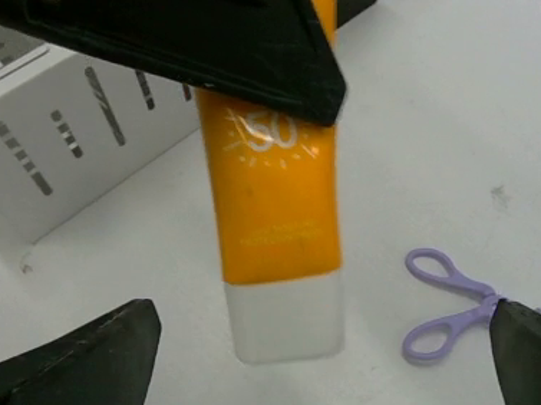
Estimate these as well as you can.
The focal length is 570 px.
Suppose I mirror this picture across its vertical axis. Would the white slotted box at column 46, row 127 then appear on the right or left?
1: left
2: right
2
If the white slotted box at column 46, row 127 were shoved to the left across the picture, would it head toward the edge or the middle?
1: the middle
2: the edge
2
